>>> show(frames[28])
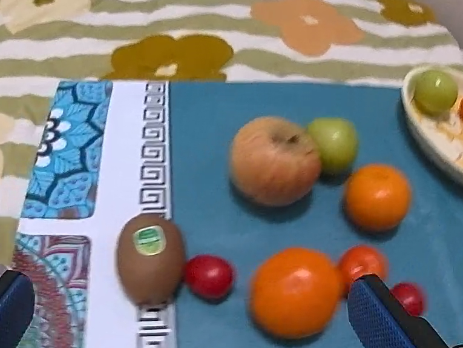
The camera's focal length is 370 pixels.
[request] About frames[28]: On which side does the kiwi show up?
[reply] left
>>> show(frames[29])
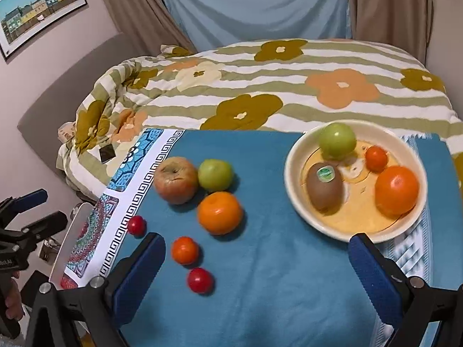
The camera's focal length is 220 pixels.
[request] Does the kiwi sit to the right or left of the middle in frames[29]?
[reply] right
